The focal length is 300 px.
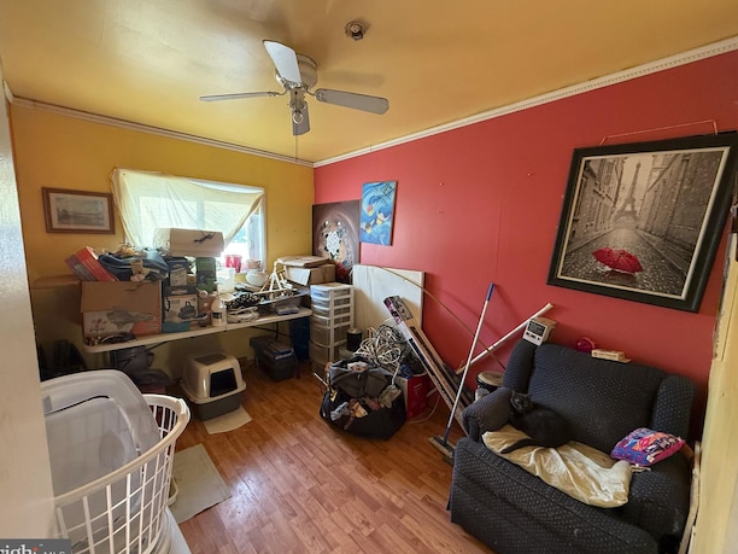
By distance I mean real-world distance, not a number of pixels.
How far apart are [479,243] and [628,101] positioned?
1.09 meters

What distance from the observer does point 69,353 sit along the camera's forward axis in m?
2.16

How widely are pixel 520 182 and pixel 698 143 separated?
2.66 ft

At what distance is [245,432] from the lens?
2.23 meters

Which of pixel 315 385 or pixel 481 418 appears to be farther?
pixel 315 385

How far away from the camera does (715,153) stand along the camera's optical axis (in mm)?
1443

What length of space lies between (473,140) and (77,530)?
2.77m

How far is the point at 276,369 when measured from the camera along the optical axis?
294cm

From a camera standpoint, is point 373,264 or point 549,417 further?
point 373,264

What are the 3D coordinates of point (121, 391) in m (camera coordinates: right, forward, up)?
(-0.84, 0.99, -0.39)

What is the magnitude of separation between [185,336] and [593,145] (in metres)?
3.01

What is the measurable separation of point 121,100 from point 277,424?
2.57 metres

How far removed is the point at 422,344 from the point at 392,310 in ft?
1.25

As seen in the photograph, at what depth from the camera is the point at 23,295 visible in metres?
0.55

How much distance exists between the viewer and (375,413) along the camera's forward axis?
2141 mm

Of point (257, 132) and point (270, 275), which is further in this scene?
point (270, 275)

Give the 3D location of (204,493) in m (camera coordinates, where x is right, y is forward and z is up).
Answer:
(-0.95, 1.70, -1.25)

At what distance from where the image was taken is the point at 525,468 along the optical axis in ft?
4.59

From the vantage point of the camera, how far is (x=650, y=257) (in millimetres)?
1634

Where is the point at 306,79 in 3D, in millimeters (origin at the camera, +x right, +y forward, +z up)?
(-334, 1620, 1056)

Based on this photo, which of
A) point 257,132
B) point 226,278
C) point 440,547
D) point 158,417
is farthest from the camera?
point 226,278

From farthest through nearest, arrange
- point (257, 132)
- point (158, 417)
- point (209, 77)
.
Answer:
point (257, 132), point (158, 417), point (209, 77)

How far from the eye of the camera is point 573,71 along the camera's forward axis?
5.49 feet
